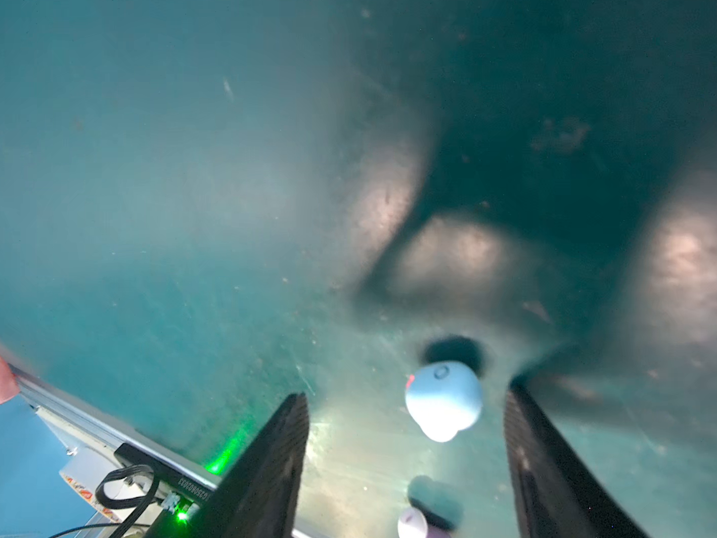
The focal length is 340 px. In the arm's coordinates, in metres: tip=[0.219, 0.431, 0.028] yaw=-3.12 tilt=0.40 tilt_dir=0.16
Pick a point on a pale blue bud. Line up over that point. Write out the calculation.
Pale blue bud: pixel (443, 398)
Spot straight below the gripper: (413, 371)
Gap right in the picture ≈ 0.012 m
Gap up in the picture ≈ 0.013 m (as if seen from straight overhead; perspective puts the point's pixel below the landing spot)
Picture right, in the arm's axes = (cos(yaw), sin(yaw)) = (cos(-3.12), sin(-3.12)) = (-1.000, -0.022)
Picture up, in the arm's axes = (-sin(yaw), cos(yaw)) = (0.022, -1.000)
Move = gap right × picture right + gap up × picture up = 0.012 × (-1.000, -0.022) + 0.013 × (0.022, -1.000) = (-0.012, -0.013) m
New position = tip + move = (0.219, 0.431) + (-0.012, -0.013) = (0.207, 0.418) m
Length of the move = √((-0.012)² + (-0.013)²) = 0.018 m
Lined up already (within 0.02 m)? 0.018 < 0.02, so yes
